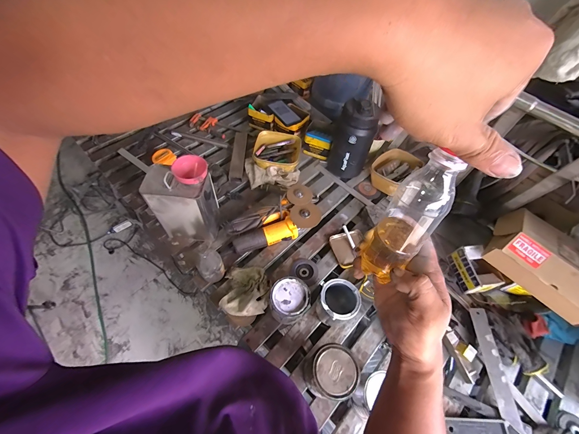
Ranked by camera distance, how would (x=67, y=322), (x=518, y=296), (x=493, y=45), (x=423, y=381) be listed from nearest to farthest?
(x=493, y=45), (x=423, y=381), (x=518, y=296), (x=67, y=322)

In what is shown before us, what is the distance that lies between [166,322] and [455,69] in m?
1.709

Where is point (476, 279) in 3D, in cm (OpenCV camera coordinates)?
(54.2, 18.0, 74.7)

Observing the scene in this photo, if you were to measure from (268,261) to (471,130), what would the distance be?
2.318 ft

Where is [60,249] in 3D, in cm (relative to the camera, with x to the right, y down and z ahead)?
(-146.5, 20.8, 165.1)

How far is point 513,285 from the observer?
0.785 meters

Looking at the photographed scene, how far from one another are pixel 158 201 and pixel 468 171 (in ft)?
2.959

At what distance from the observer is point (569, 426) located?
0.619 metres

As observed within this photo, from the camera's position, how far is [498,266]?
2.313ft

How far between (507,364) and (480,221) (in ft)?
1.508

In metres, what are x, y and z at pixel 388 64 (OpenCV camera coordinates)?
(0.051, -0.078, 0.132)

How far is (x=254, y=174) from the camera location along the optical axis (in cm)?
96.3

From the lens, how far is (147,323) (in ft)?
4.807

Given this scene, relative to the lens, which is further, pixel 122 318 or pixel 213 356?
pixel 122 318

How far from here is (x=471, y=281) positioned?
0.754m

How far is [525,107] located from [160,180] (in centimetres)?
80.4

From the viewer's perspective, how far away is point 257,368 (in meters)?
0.422

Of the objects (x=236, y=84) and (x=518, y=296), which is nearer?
(x=236, y=84)

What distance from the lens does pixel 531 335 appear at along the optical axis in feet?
2.337

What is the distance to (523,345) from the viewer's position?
2.292ft

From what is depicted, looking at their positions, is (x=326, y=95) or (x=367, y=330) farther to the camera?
(x=326, y=95)

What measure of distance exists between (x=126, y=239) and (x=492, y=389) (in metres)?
1.945

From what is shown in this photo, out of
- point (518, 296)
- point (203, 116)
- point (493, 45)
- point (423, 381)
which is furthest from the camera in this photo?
point (203, 116)
